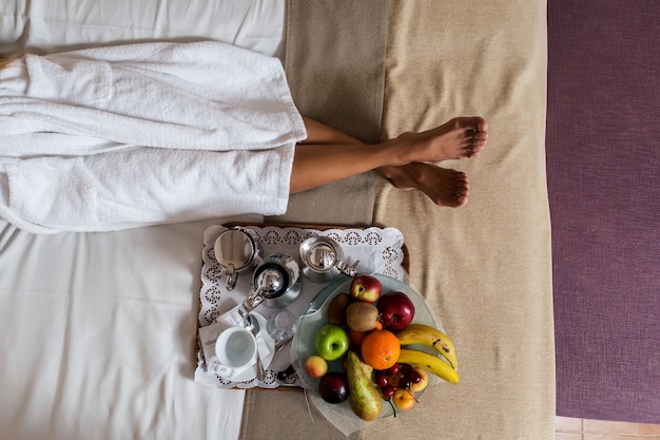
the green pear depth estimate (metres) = 1.38
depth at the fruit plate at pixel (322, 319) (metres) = 1.46
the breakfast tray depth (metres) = 1.57
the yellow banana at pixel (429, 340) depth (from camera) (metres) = 1.42
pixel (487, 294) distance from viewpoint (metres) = 1.55
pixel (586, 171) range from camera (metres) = 1.67
